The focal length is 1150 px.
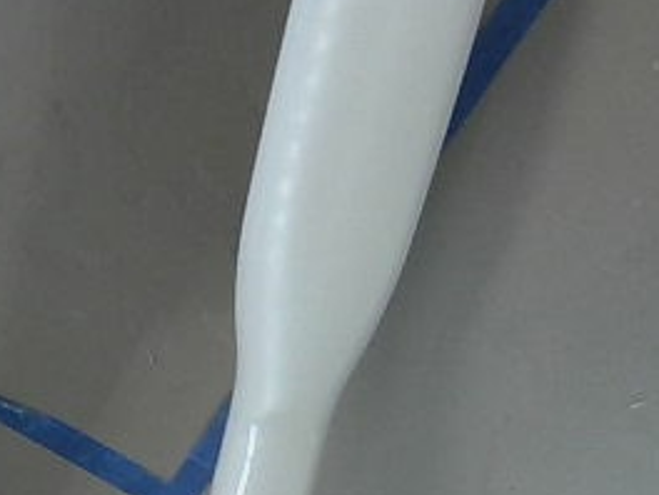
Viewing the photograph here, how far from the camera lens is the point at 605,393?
33.0cm

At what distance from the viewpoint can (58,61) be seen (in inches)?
11.51

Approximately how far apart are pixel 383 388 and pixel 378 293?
70 mm

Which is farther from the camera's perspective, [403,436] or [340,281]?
[403,436]

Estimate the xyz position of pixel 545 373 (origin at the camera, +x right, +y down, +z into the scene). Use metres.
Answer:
(0.059, 0.035, 0.327)

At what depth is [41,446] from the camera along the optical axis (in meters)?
0.32

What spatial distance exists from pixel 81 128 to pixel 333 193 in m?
0.08

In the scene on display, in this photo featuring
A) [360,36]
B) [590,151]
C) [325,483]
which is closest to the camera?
[360,36]

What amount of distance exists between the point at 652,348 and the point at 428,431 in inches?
2.54

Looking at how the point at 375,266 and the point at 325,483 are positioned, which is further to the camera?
the point at 325,483

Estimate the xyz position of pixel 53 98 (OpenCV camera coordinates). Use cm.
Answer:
(-7.1, -3.9, 29.5)

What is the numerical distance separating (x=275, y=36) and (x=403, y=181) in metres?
0.07

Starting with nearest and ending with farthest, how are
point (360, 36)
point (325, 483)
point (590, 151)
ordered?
1. point (360, 36)
2. point (590, 151)
3. point (325, 483)

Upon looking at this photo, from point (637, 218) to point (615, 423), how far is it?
0.06 metres

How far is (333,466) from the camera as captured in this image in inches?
13.03

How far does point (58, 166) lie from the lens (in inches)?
11.80

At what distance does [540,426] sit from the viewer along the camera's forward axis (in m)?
0.33

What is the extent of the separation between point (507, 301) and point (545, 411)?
0.115 feet

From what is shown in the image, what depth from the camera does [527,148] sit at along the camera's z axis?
308 mm

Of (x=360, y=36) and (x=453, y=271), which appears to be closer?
(x=360, y=36)

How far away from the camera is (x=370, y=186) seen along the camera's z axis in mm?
252

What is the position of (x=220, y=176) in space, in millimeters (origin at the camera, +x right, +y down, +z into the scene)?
(-29, -19, 304)

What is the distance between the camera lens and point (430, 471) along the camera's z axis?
33.3 centimetres
